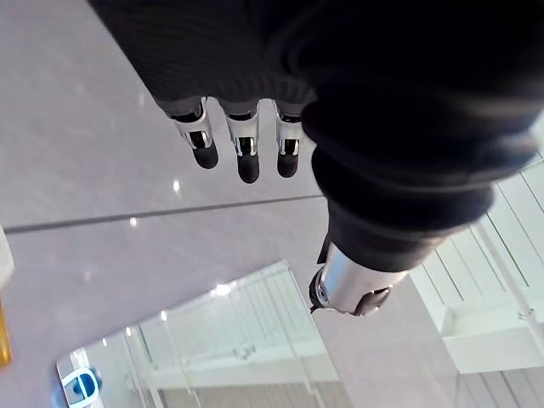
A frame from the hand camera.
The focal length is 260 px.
The spot at pixel (223, 265) appears at a camera distance of 23.6 inches.
Comparing how far the spot at pixel (402, 343) and the spot at pixel (37, 252) are from the camera, the farther is the spot at pixel (402, 343).
From the lens, the spot at pixel (406, 183) is about 3.7 inches away.
Taking depth into account, the spot at pixel (353, 394) and the spot at pixel (268, 92) are 35.8 inches apart.
The spot at pixel (212, 283) lies at roughly 22.4 inches from the camera.
The camera sees the spot at pixel (353, 394) at a depth of 29.6 inches.
Measured from the camera, the spot at pixel (268, 92) is 3.1 inches away.
